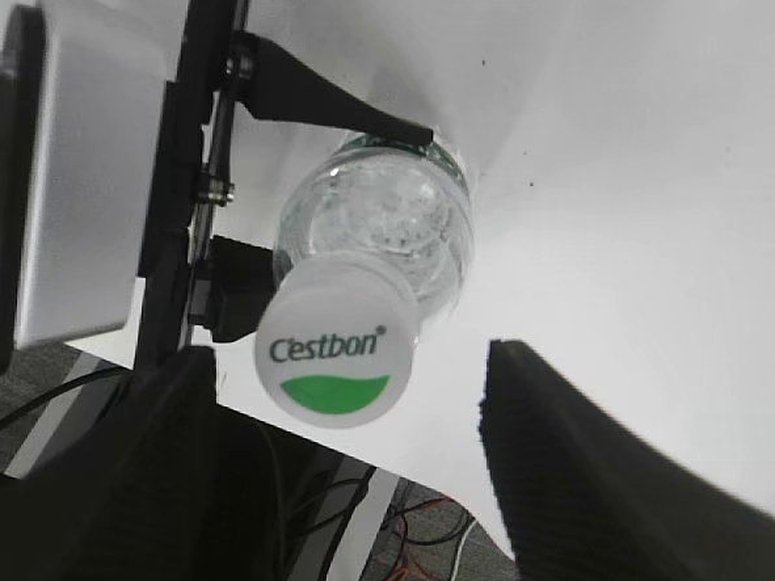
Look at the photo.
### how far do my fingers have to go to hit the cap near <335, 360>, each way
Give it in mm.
3 to the left / 6 up / 2 forward

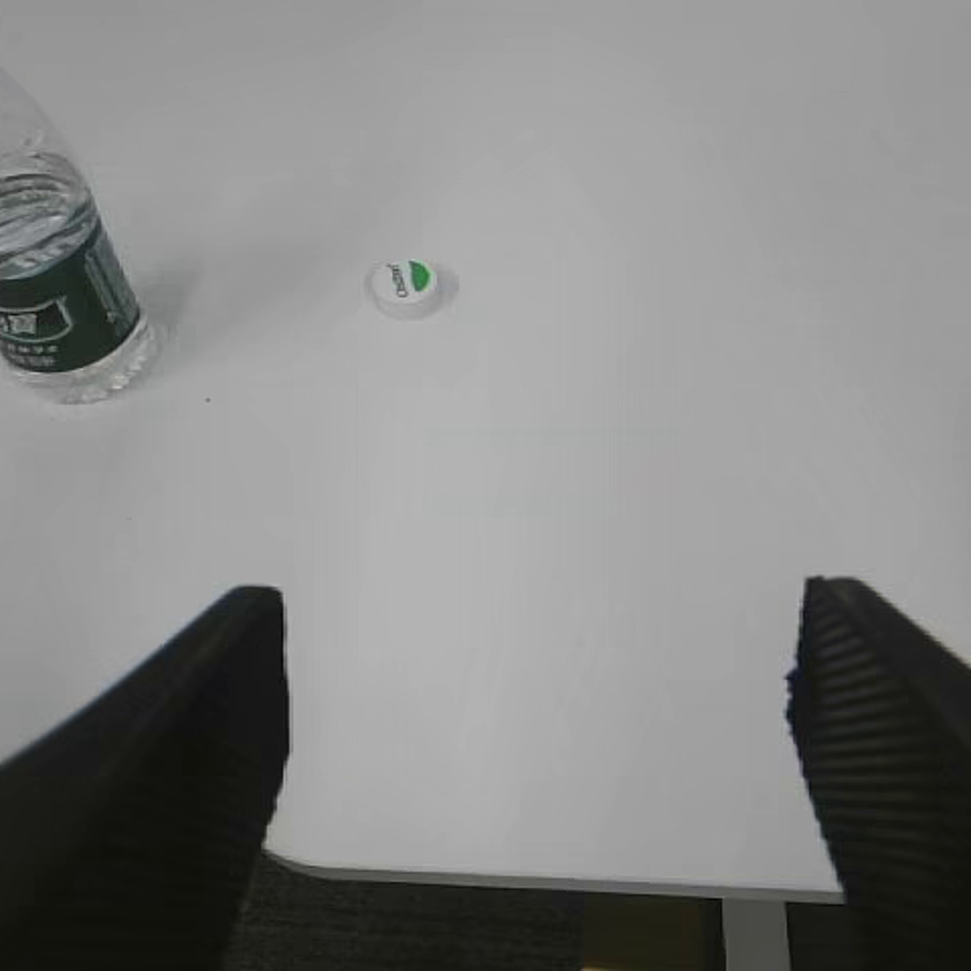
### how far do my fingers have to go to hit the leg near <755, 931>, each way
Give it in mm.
80 to the right / 245 down / 163 forward

